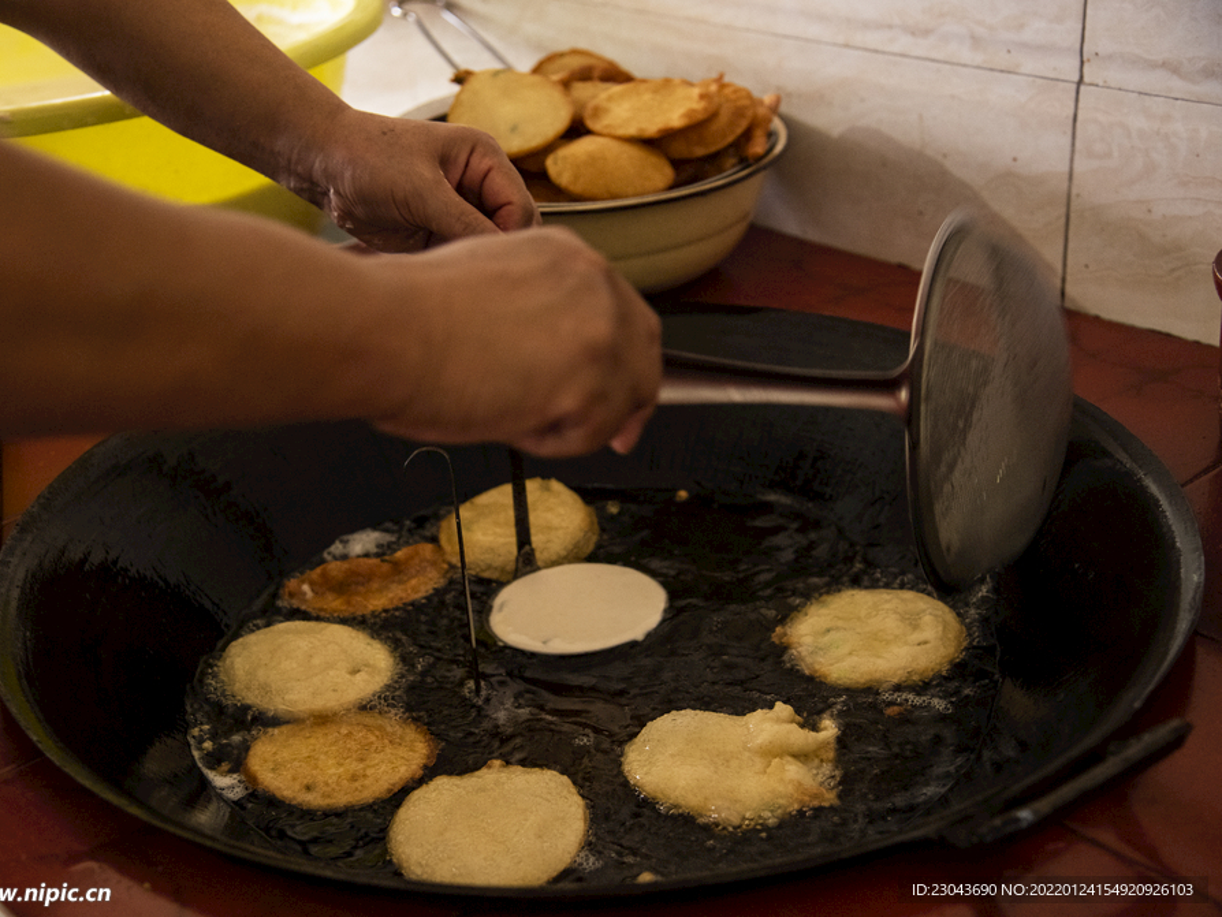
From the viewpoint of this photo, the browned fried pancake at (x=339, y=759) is 74 cm away.
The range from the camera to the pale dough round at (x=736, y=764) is 71 cm.
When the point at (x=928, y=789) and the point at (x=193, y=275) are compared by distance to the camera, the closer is the point at (x=193, y=275).
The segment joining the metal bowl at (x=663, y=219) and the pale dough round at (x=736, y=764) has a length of 43 cm.
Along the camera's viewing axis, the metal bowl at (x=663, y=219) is 101 cm out.
